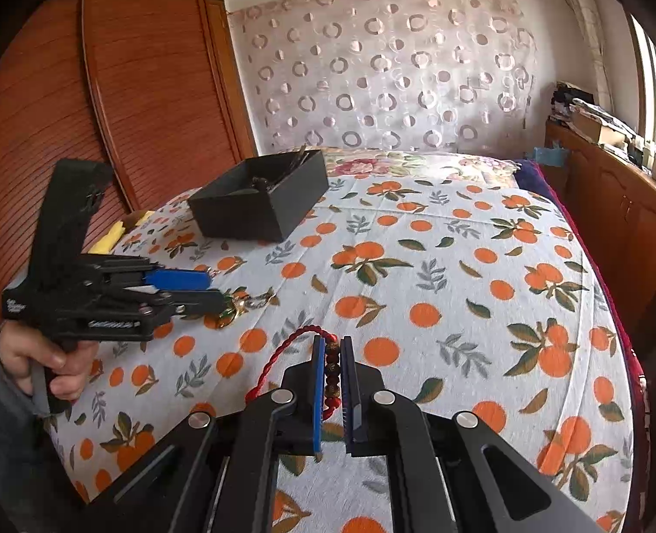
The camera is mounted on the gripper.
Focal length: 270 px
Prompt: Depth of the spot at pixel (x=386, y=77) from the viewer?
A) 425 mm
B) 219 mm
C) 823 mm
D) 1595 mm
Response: D)

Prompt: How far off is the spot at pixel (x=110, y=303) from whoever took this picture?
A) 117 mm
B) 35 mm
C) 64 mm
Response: A)

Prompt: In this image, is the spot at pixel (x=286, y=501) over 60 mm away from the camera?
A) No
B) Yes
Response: B)

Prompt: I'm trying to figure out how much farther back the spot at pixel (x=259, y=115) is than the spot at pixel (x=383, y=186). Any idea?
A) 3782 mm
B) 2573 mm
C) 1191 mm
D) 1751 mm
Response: D)

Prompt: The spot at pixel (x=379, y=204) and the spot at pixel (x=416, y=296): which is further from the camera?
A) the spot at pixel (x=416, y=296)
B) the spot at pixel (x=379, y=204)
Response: B)

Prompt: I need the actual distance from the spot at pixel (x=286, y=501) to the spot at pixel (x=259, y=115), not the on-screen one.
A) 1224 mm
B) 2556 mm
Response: B)

